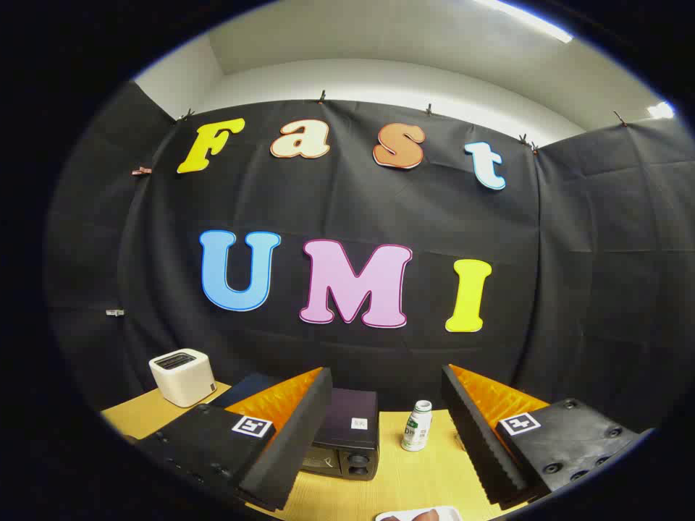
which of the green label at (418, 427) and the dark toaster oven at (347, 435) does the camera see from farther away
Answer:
green label
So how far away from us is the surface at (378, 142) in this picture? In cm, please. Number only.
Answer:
83.8
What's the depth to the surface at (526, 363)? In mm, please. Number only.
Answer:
707
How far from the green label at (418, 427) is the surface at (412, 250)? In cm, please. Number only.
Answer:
62.0
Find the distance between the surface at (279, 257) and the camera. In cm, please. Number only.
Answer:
78.2
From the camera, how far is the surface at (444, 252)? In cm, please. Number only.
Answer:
78.3
